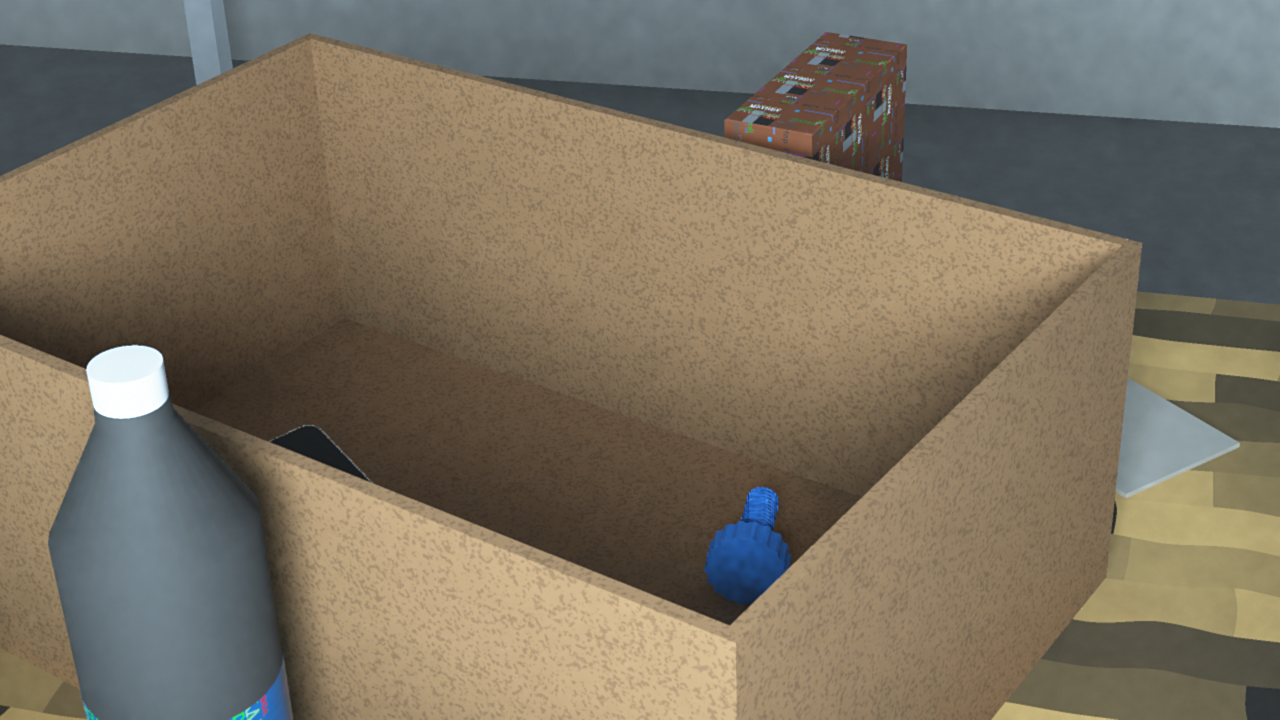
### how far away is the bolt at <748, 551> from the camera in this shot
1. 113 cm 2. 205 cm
1. 113 cm

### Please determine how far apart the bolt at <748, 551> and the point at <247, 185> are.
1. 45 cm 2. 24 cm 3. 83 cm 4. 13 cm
1. 45 cm

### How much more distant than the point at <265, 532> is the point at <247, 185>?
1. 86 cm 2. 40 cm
2. 40 cm

